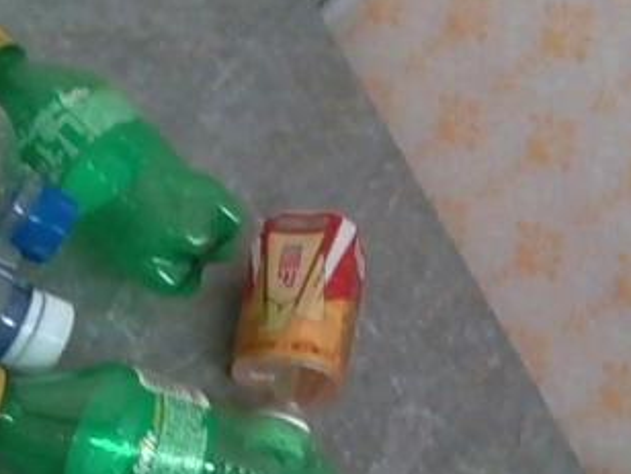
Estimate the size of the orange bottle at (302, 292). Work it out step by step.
True span ≈ 10.0 cm
Opposite edges: (281, 398), (320, 211)
Apparent span = sqrt((320 - 281)^2 + (398 - 211)^2) = 191 px
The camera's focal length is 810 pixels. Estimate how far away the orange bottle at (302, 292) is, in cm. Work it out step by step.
Depth = focal length * true span / apparent span = 810 * 10.0 / 191 = 42.4 cm
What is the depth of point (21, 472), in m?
0.289
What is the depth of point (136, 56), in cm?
50.6
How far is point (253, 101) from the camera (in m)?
0.575
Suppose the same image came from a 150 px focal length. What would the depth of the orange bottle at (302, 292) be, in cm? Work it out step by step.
Depth = focal length * true span / apparent span = 150 * 10.0 / 191 = 7.9 cm
